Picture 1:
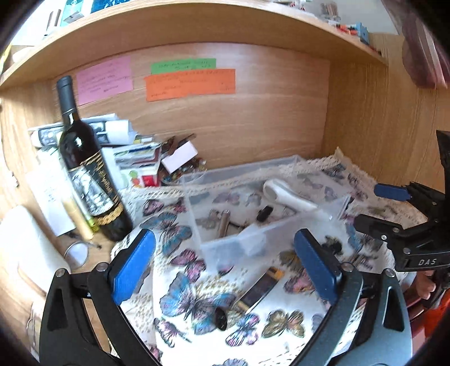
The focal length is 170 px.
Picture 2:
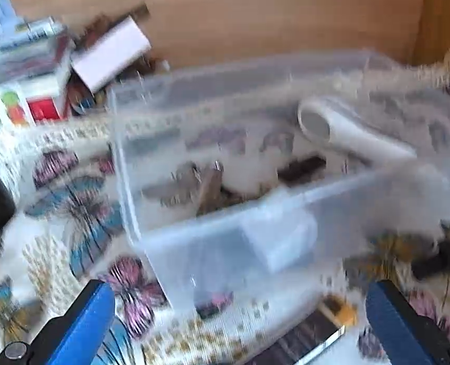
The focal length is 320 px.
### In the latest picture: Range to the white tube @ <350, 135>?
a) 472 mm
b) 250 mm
b

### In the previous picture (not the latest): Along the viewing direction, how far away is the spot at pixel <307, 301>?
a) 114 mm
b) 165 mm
b

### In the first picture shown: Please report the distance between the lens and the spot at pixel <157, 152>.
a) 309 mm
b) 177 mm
a

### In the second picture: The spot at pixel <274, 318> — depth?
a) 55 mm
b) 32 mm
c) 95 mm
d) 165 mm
d

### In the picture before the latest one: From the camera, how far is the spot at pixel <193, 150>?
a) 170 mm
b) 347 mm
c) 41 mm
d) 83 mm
b

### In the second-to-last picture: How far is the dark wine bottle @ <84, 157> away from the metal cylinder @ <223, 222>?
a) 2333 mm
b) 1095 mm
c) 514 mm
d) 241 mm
d

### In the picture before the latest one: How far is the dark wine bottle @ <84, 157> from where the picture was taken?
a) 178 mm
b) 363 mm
a

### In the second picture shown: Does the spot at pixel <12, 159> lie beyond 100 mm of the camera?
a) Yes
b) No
a

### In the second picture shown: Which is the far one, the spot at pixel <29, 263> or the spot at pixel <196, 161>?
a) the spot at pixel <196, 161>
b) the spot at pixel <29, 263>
a

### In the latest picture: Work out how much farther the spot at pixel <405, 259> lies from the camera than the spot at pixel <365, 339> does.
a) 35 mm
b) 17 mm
a

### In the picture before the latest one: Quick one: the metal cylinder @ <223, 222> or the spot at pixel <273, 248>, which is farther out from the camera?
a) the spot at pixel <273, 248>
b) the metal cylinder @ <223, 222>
b

